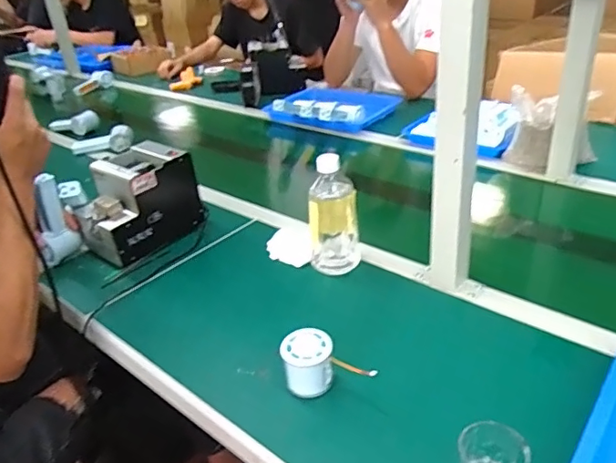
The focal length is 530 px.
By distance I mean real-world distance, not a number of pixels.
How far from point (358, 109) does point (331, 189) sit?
63.4 centimetres

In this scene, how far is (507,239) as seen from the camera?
3.814 ft

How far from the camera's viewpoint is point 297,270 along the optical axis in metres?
0.828

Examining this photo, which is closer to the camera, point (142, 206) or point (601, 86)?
point (142, 206)

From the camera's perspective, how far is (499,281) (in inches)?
46.79

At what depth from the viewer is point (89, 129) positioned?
4.921 feet

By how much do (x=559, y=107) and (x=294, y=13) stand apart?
1.392 m

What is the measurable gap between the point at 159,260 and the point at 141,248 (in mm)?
41

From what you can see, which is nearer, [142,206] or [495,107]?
[142,206]

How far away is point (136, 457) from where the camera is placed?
1.259 m

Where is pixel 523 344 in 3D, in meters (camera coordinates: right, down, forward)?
(0.272, 0.143, 0.662)

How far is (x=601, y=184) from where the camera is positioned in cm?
99.3

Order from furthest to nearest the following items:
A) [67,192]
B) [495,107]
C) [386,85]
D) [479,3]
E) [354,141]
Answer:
[386,85], [354,141], [495,107], [67,192], [479,3]

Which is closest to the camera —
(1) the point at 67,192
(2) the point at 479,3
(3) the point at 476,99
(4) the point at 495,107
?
(2) the point at 479,3

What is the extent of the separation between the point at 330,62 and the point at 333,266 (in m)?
0.997

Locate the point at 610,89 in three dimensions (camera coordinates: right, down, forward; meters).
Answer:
(0.722, -0.337, 1.252)

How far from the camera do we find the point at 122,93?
6.753 feet

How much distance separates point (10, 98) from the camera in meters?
0.724

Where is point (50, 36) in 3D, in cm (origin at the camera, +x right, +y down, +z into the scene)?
(-115.6, -87.7, 235.9)

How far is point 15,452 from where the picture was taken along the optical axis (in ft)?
2.471

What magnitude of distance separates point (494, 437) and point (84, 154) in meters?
1.197

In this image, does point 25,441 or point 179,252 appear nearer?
point 25,441

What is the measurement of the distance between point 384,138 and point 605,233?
0.556 m
